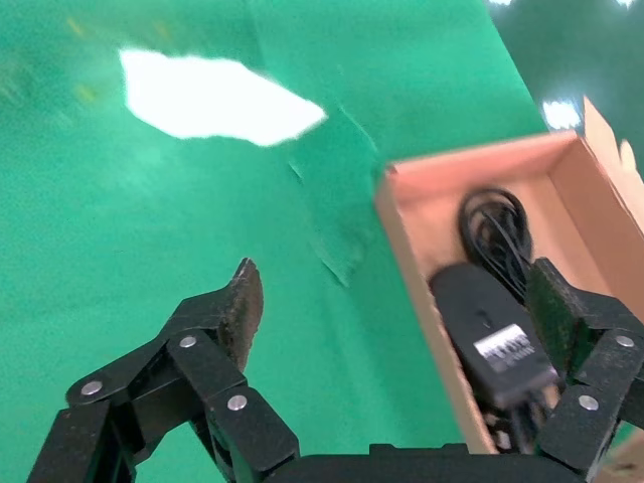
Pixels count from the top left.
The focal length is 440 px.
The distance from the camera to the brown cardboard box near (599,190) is 349 mm.
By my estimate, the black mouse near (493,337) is 295 mm from the camera.
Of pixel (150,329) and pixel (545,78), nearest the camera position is pixel (150,329).
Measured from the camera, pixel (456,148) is 400 mm away.
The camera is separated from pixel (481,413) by 284 mm.
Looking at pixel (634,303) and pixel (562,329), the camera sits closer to pixel (562,329).
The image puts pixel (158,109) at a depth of 383 mm.
